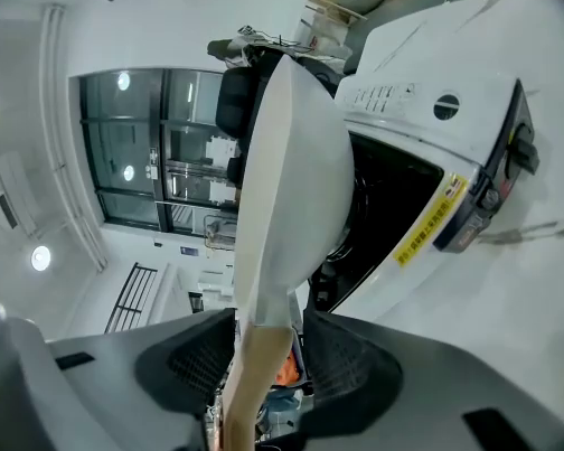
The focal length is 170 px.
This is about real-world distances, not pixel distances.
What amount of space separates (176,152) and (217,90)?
1.310 m

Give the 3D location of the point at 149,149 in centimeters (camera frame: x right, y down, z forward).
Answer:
(-235.8, -139.5, 237.7)

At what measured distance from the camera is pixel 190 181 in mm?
2998

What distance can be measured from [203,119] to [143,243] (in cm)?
322.8

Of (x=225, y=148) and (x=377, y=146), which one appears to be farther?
(x=225, y=148)

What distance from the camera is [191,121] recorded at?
7.670ft

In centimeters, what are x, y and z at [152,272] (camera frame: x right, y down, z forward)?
(-352.5, 129.3, 379.0)

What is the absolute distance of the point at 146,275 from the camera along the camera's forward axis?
3.629m

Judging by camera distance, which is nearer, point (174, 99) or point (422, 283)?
point (422, 283)

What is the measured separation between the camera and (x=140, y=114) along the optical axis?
2.035 m

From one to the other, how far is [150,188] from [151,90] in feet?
6.431

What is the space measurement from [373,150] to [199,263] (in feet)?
15.175

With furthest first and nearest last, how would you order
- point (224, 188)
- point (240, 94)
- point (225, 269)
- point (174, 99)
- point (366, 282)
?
point (225, 269) > point (224, 188) > point (174, 99) > point (240, 94) > point (366, 282)

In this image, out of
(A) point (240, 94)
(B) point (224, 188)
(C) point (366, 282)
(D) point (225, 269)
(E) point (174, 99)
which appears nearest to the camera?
(C) point (366, 282)

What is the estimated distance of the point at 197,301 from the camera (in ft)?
18.276

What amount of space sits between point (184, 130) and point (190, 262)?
3.154 metres

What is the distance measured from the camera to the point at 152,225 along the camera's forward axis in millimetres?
3557

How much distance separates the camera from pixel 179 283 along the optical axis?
445.3 centimetres

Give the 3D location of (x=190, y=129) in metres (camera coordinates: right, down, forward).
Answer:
(-1.511, -1.640, 2.393)

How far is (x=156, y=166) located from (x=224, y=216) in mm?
1691

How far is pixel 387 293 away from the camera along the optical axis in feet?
0.518

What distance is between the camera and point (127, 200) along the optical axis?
300.8cm

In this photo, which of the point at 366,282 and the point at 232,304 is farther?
the point at 232,304
